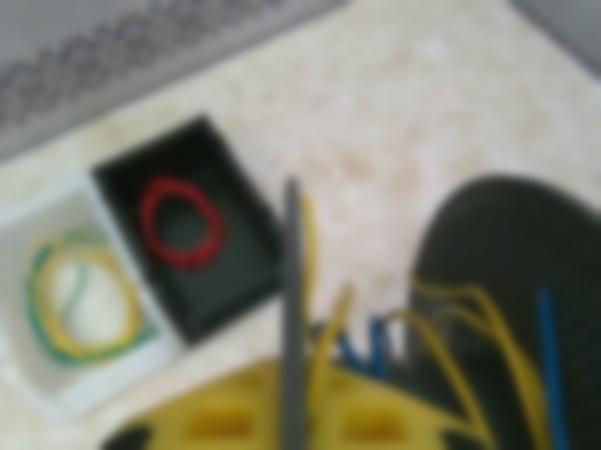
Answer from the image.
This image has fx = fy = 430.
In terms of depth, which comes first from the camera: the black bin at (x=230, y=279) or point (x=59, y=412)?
point (x=59, y=412)
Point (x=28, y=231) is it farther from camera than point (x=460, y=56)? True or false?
False.
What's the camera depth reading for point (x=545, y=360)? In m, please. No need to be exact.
0.11
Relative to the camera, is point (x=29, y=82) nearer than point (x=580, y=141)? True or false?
True.
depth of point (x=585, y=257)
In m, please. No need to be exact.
0.10
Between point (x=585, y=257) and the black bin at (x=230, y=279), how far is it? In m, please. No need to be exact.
0.36
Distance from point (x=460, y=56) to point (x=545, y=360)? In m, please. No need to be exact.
0.53
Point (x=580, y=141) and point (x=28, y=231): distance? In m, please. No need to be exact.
0.60
